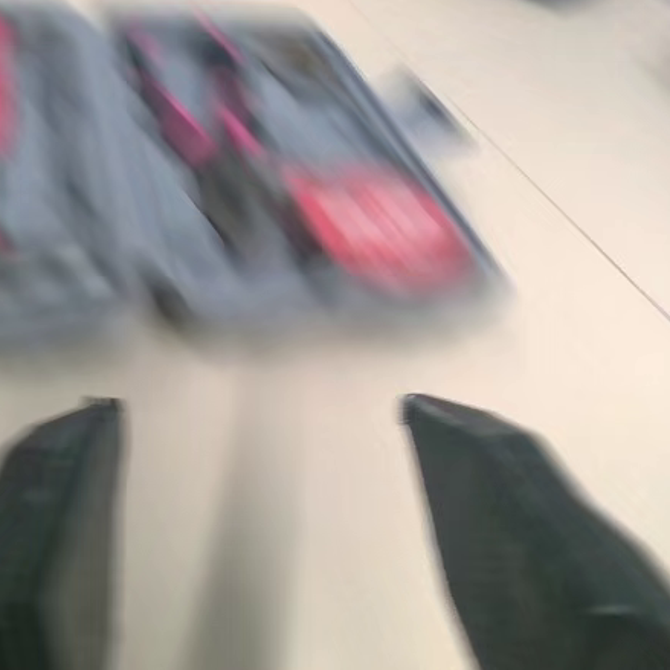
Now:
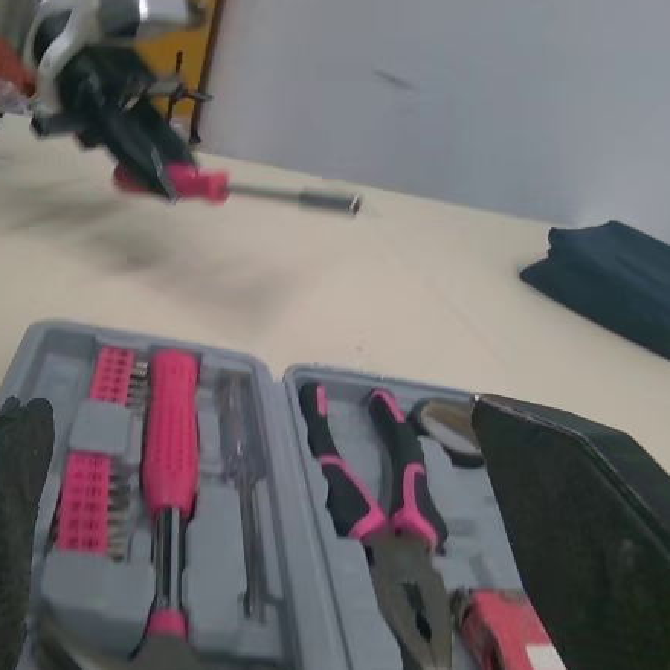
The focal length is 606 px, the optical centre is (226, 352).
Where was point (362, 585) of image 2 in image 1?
[188, 195]
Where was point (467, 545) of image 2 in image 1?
[300, 163]
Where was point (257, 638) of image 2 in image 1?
[81, 244]
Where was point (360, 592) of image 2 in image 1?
[186, 201]
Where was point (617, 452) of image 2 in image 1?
on the gripper
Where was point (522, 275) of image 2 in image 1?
out of view
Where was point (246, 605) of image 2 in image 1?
[70, 221]
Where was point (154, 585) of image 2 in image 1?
out of view
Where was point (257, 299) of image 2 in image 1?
out of view
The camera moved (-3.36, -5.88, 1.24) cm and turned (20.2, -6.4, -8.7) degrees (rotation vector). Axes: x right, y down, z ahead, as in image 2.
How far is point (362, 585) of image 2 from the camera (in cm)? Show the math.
In image 1: (188, 195)
Lens distortion: small
Corrected for the turn = (188, 195) rotated by (-20.2, 6.4, 8.7) degrees = (264, 413)
Disparity in y = 413 - 585 = -172 px
Pixels from centre = 413 - 352 = 61 px
Depth = (focal length × move down - pixels from centre × move ahead) / disparity = (606 × (-5.88) - 61 × 1.24) / (-172) = (-3563.28 - 75.64) / (-172) = -3638.92 / (-172) = 21.2 cm
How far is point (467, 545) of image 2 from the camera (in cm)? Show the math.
In image 1: (300, 163)
Lens distortion: small
Corrected for the turn = (300, 163) rotated by (-20.2, 6.4, 8.7) degrees = (377, 398)
Disparity in y = 398 - 545 = -147 px
Pixels from centre = 398 - 352 = 46 px
Depth = (focal length × move down - pixels from centre × move ahead) / disparity = (606 × (-5.88) - 46 × 1.24) / (-147) = (-3563.28 - 57.04) / (-147) = -3620.32 / (-147) = 24.6 cm
